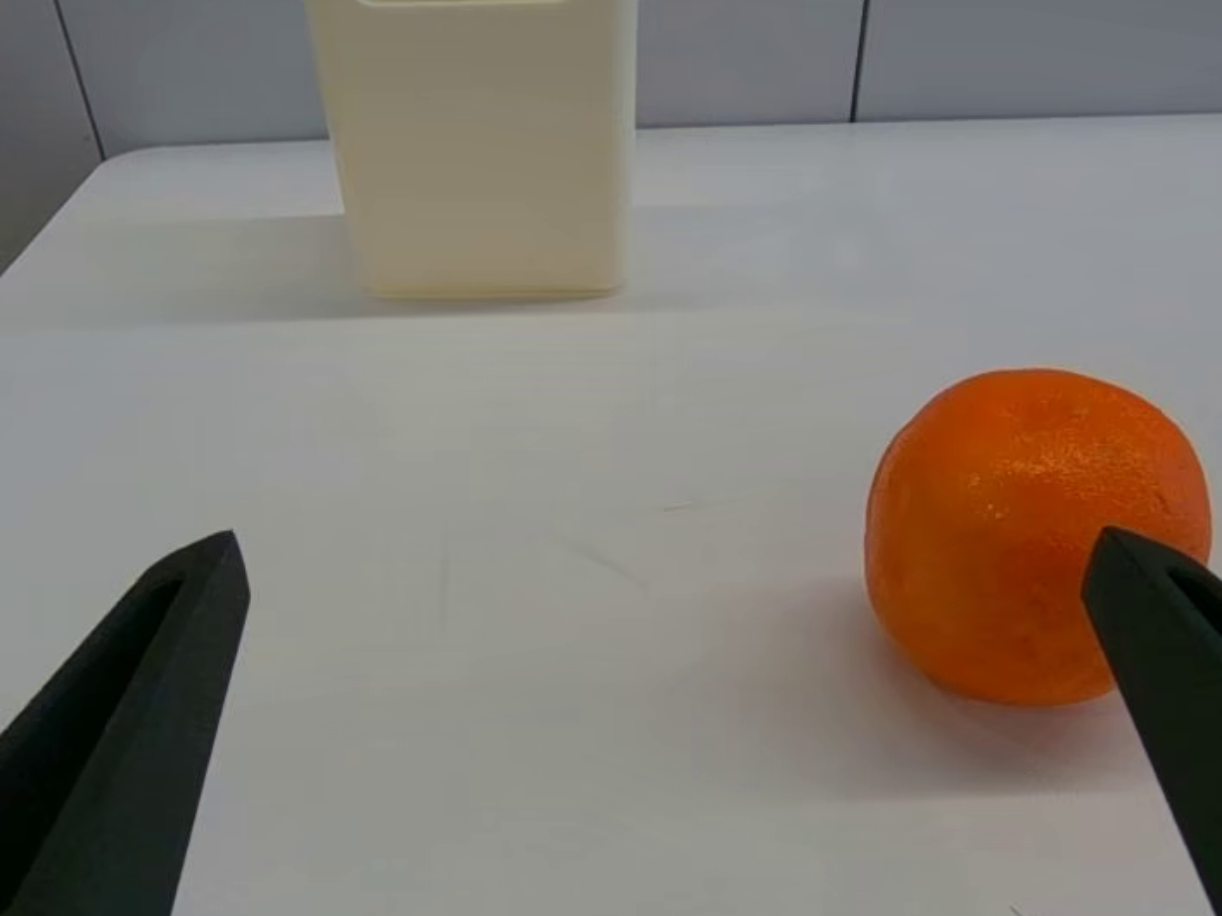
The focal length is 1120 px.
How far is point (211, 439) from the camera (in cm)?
37.0
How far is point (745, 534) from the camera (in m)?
0.324
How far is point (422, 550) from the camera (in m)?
0.324
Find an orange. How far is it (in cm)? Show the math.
Pixel: (1034, 533)
Endpoints: (919, 672), (1131, 393)
Apparent size = √((1131 − 919)² + (672 − 393)²) = 350 px
Physical size ≈ 7.6 cm
Depth = focal length × physical size ÷ apparent size = 1120 × 7.6 ÷ 350 = 24.3 cm
